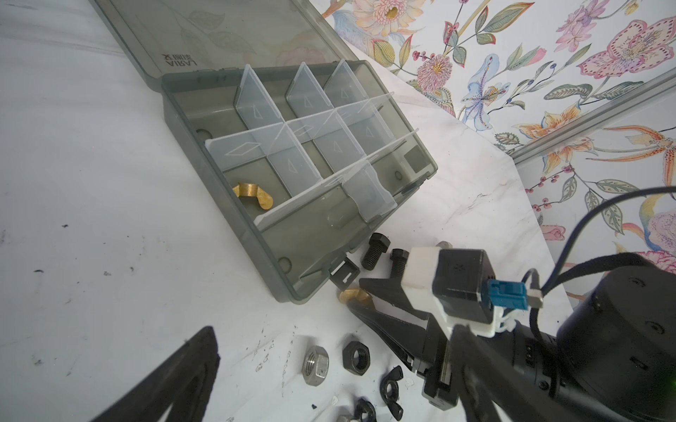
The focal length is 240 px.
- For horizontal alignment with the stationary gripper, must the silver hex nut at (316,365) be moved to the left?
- Nope.
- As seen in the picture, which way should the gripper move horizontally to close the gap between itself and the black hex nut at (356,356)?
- Right.
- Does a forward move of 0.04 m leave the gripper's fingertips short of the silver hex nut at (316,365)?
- Yep.
